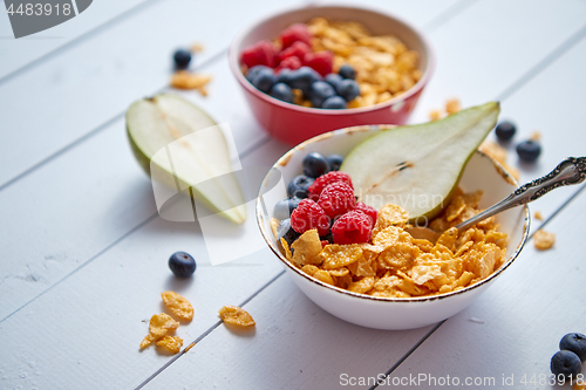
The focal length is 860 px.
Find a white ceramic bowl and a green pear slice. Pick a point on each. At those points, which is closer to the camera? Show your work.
White ceramic bowl: pixel (386, 306), depth ≈ 45.2 cm
Green pear slice: pixel (418, 161), depth ≈ 53.2 cm
Comparison: 45.2 < 53.2
Answer: white ceramic bowl
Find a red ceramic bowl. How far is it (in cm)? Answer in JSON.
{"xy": [322, 118], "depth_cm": 57.2}
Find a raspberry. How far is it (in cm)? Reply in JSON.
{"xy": [309, 218], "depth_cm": 48.3}
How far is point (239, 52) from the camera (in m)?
0.625
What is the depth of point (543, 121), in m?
0.630
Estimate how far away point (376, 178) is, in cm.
53.0
